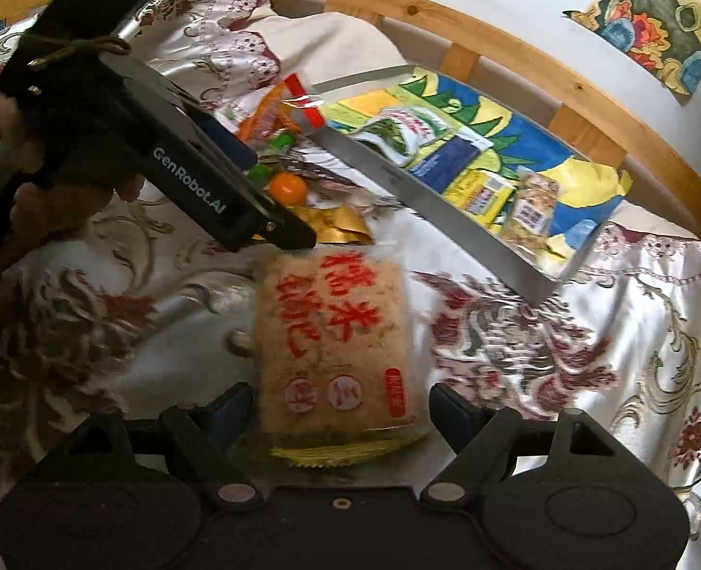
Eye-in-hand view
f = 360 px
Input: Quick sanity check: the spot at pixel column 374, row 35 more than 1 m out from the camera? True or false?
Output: false
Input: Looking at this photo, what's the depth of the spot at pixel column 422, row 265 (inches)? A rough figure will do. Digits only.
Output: 10
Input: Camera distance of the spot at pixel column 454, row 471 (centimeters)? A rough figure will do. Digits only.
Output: 6
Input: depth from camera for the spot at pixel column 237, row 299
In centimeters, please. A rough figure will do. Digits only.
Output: 17
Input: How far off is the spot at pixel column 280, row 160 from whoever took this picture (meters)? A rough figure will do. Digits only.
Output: 0.31
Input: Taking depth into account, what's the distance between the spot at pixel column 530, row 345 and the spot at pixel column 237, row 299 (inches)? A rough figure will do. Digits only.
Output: 7
